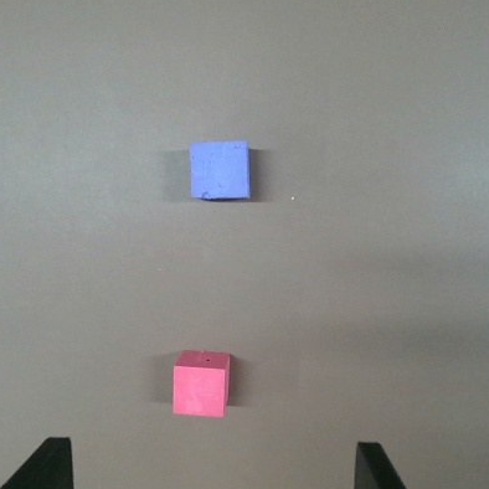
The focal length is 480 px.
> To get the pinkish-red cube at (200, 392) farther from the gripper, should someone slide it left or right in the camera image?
left
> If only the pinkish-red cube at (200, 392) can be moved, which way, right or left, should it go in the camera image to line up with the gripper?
right
